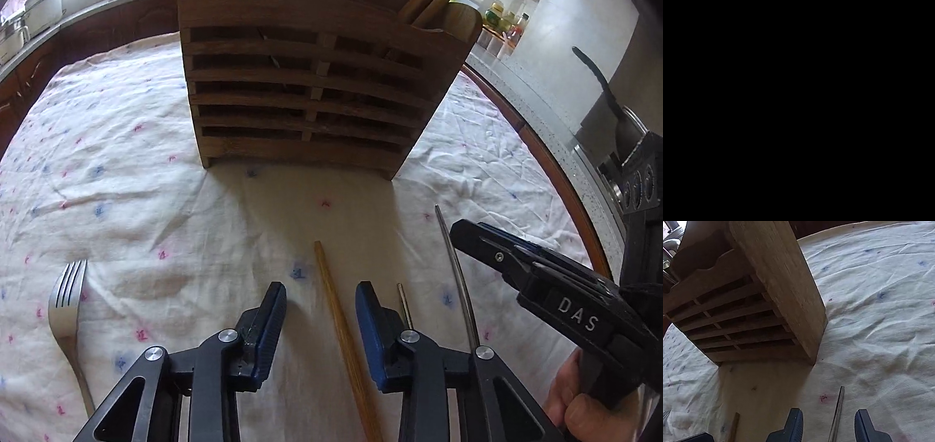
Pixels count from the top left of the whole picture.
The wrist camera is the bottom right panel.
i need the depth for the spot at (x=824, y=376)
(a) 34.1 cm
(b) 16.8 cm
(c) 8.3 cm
(b) 16.8 cm
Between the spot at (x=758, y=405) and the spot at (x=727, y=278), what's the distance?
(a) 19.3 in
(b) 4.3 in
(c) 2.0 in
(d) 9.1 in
(b) 4.3 in
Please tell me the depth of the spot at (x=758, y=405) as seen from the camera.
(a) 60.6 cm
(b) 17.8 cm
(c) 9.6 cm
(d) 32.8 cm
(b) 17.8 cm
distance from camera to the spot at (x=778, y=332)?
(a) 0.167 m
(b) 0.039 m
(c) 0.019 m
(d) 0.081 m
(a) 0.167 m
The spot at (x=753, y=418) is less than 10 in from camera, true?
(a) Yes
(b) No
(a) Yes
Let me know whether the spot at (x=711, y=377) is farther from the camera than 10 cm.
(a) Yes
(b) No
(a) Yes
